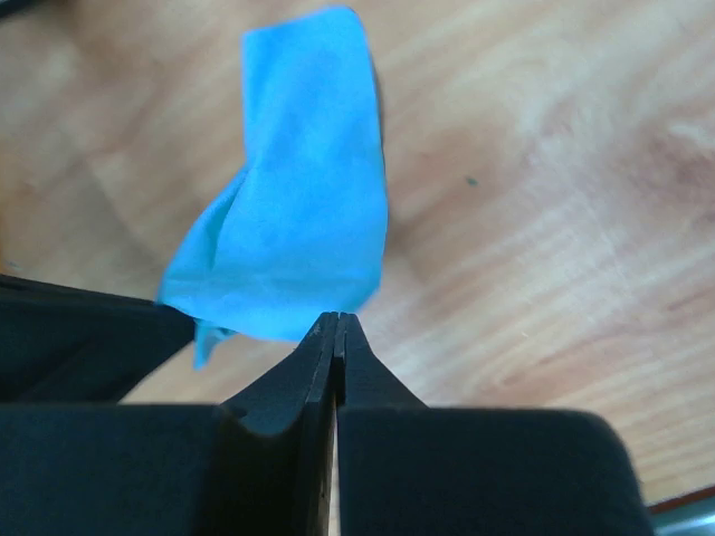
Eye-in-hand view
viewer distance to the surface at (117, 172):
221 millimetres.
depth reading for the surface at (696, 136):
163 millimetres.
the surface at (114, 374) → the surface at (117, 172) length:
98 millimetres.
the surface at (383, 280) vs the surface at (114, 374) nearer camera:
The surface at (114, 374).
